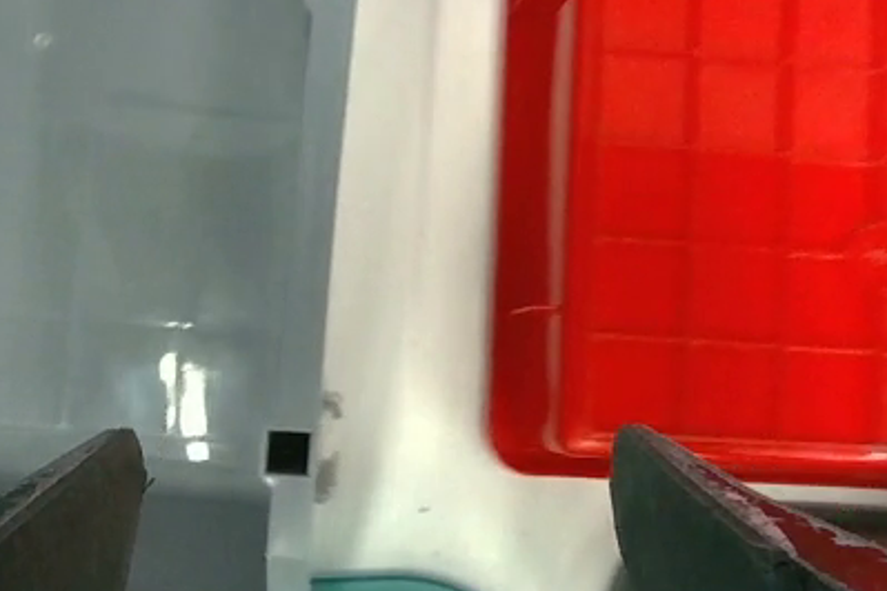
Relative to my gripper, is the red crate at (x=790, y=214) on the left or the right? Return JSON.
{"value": "right"}
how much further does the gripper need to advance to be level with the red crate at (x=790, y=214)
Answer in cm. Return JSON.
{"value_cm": 17.7}
